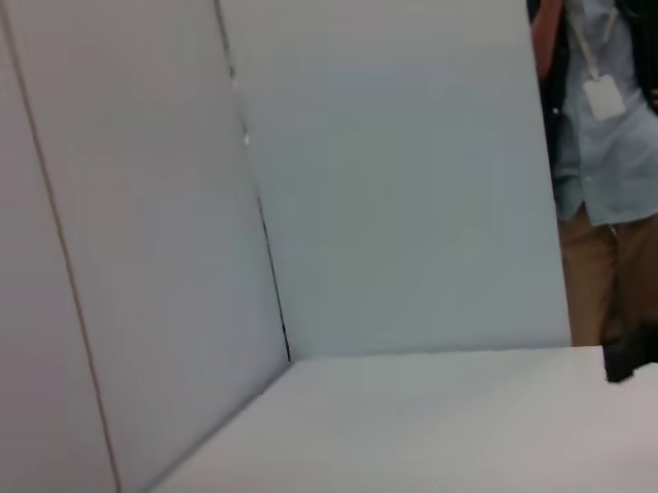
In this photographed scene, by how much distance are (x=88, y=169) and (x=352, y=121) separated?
38.4 cm

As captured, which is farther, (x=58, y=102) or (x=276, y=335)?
(x=276, y=335)

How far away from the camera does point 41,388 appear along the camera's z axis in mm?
592

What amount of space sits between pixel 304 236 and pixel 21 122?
0.461 meters

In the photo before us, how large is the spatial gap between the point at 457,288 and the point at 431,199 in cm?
13.1

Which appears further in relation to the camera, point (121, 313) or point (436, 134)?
point (436, 134)

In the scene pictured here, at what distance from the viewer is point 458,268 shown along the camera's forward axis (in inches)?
34.81

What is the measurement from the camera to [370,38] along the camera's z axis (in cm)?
87.3

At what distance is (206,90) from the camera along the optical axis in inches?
35.38

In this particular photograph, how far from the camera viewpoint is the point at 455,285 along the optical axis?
35.07 inches

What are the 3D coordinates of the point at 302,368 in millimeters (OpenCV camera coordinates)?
(-31, 190, 999)

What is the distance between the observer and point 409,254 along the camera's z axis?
906mm

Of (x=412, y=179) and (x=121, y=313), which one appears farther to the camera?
(x=412, y=179)

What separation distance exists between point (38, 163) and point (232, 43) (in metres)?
0.434

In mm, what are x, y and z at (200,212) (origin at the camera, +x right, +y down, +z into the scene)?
(-164, -50, 851)

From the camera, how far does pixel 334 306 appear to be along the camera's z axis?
3.209ft

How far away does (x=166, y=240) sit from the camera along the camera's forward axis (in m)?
0.778
